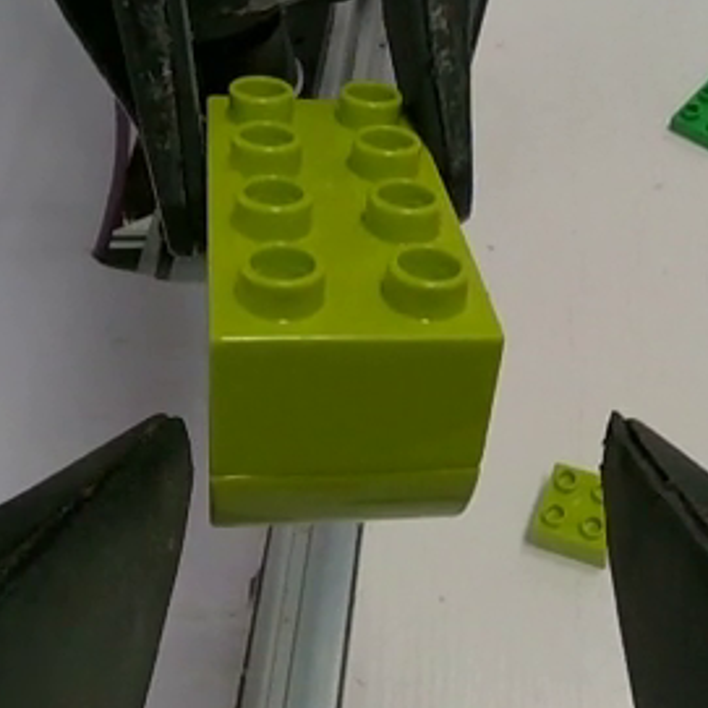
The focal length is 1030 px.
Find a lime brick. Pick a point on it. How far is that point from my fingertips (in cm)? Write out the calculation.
Where the fingertips would meet: pixel (396, 442), depth ≈ 14.9 cm
Lime brick: pixel (354, 354), depth ≈ 10.8 cm
Ahead = object depth - fingertip depth = 10.8 - 14.9 = -4.1 cm
Right of the fingertips ≈ -0.3 cm
Down from the fingertips ≈ -1.4 cm
Distance = √(ahead² + right² + down²) = √((-4.1)² + (-0.3)² + (-1.4)²) = 4.3 cm
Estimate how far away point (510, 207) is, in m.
0.532
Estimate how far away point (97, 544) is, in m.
0.109
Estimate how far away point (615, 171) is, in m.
0.539
